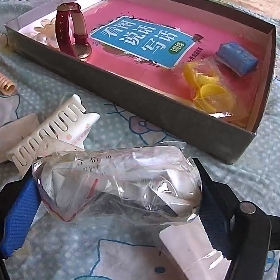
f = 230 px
### Distance between the point at (152, 124) and the crumpled bag at (119, 184) please
Measure in centimeters. Round it. Digits only.
11

### The crumpled bag at (119, 184) or the point at (191, 79), which one's closer?
crumpled bag at (119, 184)

### From the camera, how far is the point at (159, 144), in centimeters? Round it. Digits only.
19

### Compute the depth of the point at (162, 135) in camera coordinates. Measure in centimeters. Round it. Digits only.
19

### Find the depth of the point at (131, 203). Measure in centimeters. Round it. Digits only.
9

### Is the point at (62, 125) farther from the camera than the point at (116, 38)?
nope

### Q: distance between the point at (159, 144) and the point at (191, 79), in centimeters? Round it. Digits only.
7

### How distant is the point at (131, 203) from the point at (162, 135), in centimeters? Round it. Digits only.
11

